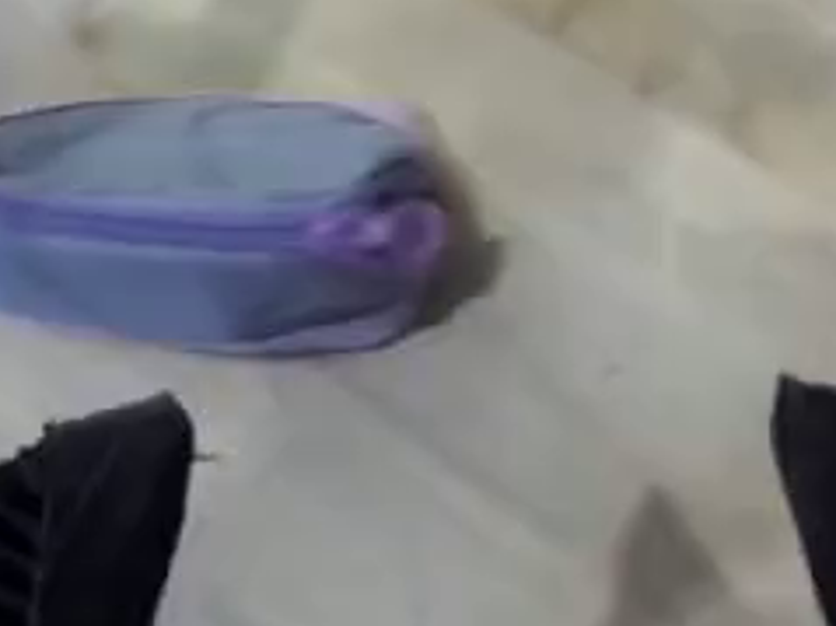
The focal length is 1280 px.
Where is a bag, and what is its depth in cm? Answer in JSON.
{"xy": [194, 222], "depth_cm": 36.6}
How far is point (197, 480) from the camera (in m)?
0.448
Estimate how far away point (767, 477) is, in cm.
39.3
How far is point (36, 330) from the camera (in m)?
0.476
